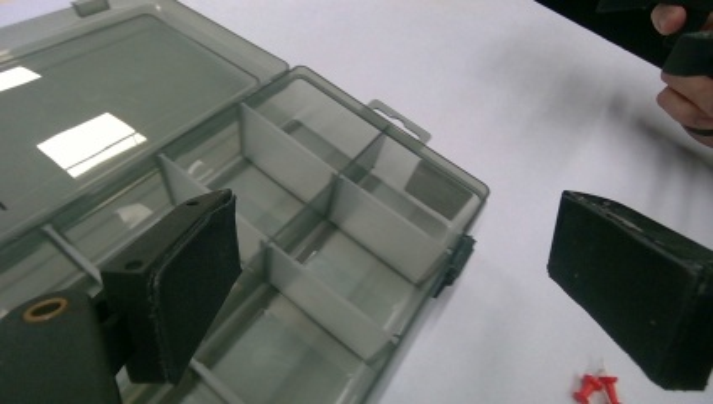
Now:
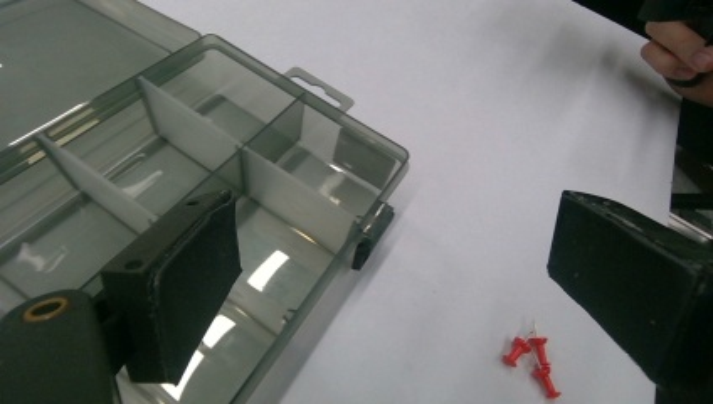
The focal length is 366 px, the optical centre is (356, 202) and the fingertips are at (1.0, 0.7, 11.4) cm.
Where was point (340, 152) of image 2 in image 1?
[414, 182]
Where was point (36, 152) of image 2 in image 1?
[153, 167]
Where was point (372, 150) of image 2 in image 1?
[450, 183]
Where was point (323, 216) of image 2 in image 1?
[409, 245]
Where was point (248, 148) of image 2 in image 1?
[343, 176]
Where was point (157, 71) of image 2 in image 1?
[254, 98]
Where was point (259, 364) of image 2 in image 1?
[370, 389]
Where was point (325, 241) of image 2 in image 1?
[405, 270]
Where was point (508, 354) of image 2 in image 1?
[579, 391]
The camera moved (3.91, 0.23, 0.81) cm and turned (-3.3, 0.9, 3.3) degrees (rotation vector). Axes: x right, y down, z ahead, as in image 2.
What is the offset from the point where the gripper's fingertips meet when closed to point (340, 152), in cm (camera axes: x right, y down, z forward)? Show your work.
Same point in image 1: (414, 182)
Lens distortion: small
Without the rotation = (414, 182) rotated by (3.3, -0.9, -3.3) degrees = (407, 158)
Shift in x = 407 - 340 = 67 px
Pixels from centre = 407 - 356 = 51 px
Depth = (focal length * move right - pixels from centre * move ahead) / shift = (366 * 3.91 - 51 * 0.81) / 67 = (1431.06 - 41.31) / 67 = 1389.75 / 67 = 20.7 cm
Right of the camera = (x - centre x) * depth / focal length = (340 - 356) * 20.7 / 366 = -0.9 cm
Down from the camera = (y - centre y) * depth / focal length = (152 - 202) * 20.7 / 366 = -2.8 cm
From the fingertips = (right, down, depth) - fingertips = (-0.9, -2.8, 20.7) - (1.0, 0.7, 11.4) = (-1.9, -3.5, 9.3) cm
Would closing now pinch that exact spot? no
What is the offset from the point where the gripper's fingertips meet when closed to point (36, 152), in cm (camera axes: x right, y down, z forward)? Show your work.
Same point in image 1: (153, 167)
Lens distortion: small
Without the rotation = (153, 167) rotated by (3.3, -0.9, -3.3) degrees = (142, 157)
Shift in x = 142 - 36 = 106 px
Pixels from centre = 142 - 356 = -214 px
Depth = (focal length * move right - pixels from centre * move ahead) / shift = (366 * 3.91 - (-214) * 0.81) / 106 = (1431.06 - (-173.34)) / 106 = 1604.4 / 106 = 15.1 cm
Right of the camera: about -13.4 cm
Down from the camera: about -2.1 cm
From the fingertips = (right, down, depth) - fingertips = (-13.4, -2.1, 15.1) - (1.0, 0.7, 11.4) = (-14.4, -2.8, 3.7) cm
Would closing now pinch that exact spot? no
